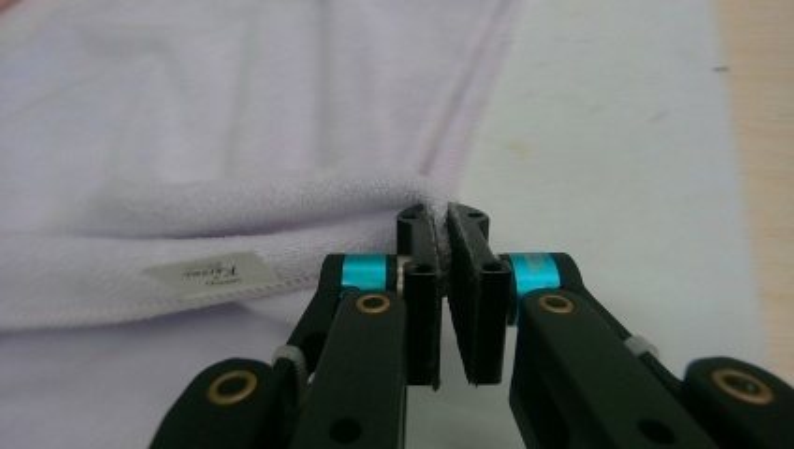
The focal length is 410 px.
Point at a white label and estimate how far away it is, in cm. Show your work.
Location: (227, 274)
Edge pixels: (163, 282), (269, 267)
Size in pixels = sqrt((269 - 163)^2 + (282 - 267)^2) = 107 px
Actual size ≈ 3.3 cm
Depth = focal length * actual size / size in pixels = 410 * 3.3 / 107 = 12.6 cm
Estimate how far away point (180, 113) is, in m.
0.20
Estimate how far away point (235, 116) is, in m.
0.19
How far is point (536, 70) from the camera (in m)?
0.18
